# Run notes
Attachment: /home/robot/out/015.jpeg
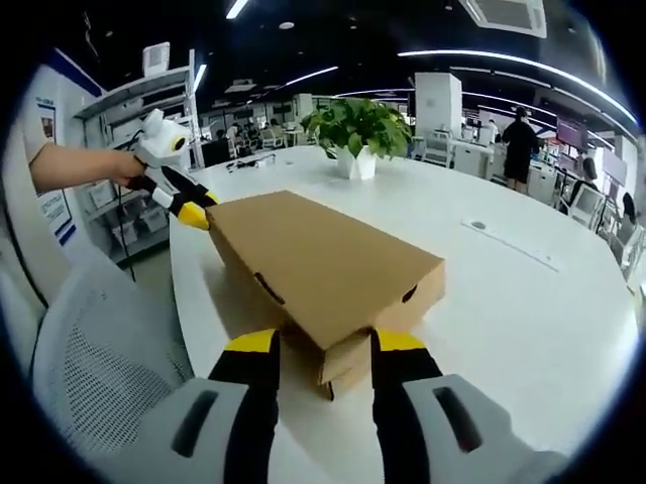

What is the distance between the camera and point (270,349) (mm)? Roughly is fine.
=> 86 millimetres
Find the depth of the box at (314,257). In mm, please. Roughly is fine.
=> 161 millimetres
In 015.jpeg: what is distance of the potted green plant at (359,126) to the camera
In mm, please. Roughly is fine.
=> 597 millimetres
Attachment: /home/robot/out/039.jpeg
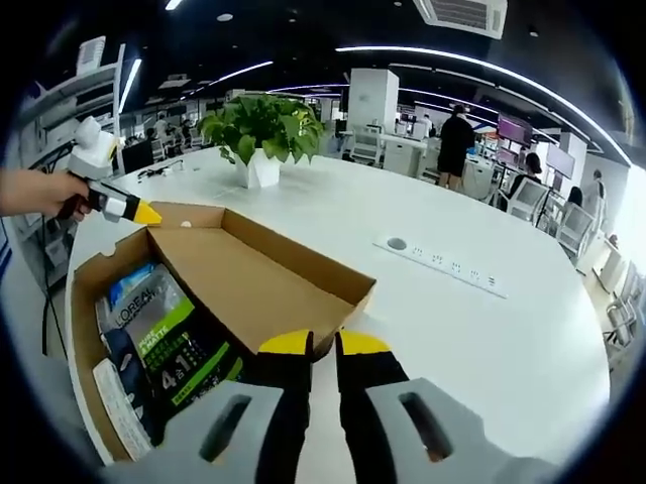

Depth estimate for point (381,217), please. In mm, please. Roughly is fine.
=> 502 millimetres
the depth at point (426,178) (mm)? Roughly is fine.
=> 2654 millimetres
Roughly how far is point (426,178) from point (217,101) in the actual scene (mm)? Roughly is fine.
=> 6390 millimetres
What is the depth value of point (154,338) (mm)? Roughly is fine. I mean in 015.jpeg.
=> 190 millimetres
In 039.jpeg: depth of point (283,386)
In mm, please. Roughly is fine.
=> 61 millimetres
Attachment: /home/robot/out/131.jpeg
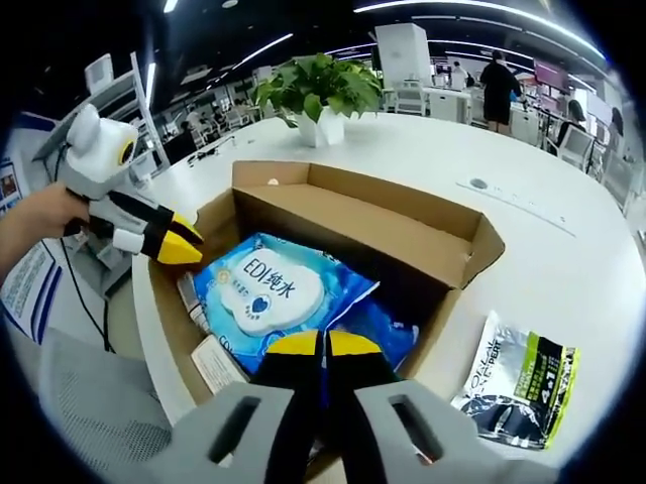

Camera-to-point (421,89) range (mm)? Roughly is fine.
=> 2187 millimetres
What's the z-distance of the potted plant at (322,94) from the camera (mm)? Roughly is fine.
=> 462 millimetres
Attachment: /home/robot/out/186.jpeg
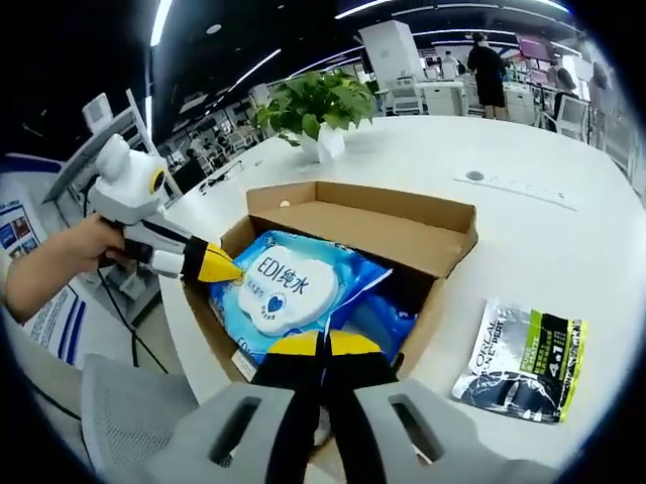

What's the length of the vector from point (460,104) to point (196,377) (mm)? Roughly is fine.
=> 3505 millimetres
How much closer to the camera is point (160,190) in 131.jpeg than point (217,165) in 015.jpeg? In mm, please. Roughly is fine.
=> 642 millimetres
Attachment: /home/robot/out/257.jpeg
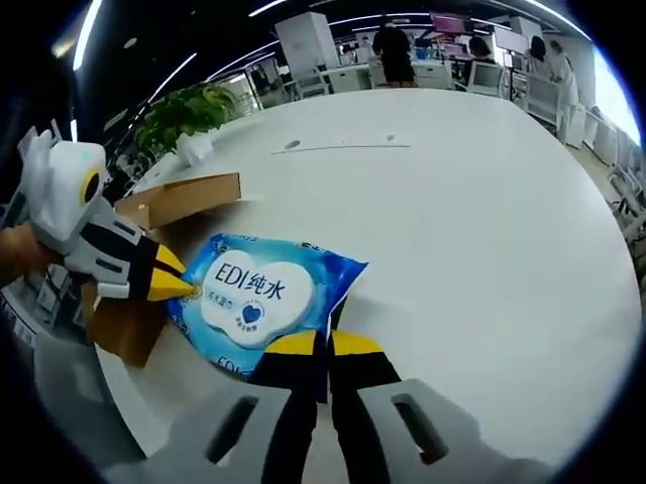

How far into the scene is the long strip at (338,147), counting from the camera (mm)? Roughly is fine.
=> 370 millimetres
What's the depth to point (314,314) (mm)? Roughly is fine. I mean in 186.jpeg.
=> 134 millimetres
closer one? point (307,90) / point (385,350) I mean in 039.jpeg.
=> point (385,350)
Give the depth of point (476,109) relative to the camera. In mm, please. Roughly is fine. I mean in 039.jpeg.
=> 4100 millimetres
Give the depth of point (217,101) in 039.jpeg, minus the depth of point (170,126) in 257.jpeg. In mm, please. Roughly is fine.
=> 4583 millimetres
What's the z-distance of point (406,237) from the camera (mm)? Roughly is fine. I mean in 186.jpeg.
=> 222 millimetres
